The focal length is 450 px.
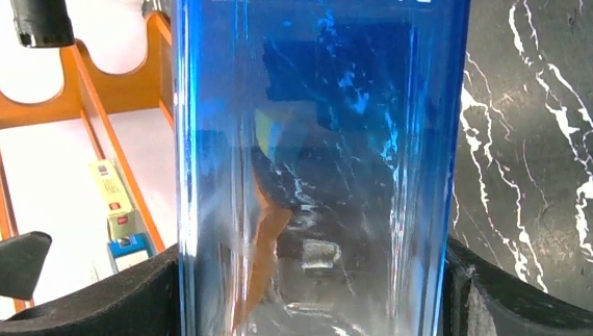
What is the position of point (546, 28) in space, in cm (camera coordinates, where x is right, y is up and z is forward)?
(13.6, 7.6, 23.3)

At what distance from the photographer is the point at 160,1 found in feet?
2.700

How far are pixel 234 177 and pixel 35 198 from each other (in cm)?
81.4

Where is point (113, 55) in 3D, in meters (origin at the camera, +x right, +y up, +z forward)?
(-0.328, 0.203, 0.859)

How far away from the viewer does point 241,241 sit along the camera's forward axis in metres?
0.097

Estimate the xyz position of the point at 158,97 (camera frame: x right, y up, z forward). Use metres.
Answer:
(-0.261, 0.135, 0.900)

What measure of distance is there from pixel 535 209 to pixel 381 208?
0.213 meters

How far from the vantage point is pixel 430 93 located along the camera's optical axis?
8.9cm

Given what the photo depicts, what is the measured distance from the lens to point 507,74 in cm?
26.1

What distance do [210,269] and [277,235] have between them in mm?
16

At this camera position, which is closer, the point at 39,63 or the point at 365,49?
the point at 365,49

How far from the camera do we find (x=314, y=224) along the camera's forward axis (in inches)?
3.73

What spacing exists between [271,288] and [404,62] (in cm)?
5.5

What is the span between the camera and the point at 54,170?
81.4cm

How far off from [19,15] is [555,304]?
31.0 centimetres

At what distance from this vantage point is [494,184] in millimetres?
286

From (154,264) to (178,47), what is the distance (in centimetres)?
4.9

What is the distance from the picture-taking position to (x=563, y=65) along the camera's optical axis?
229mm

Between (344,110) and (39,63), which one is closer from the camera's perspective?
(344,110)

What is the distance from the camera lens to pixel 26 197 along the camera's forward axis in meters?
0.784

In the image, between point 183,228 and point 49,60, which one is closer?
point 183,228
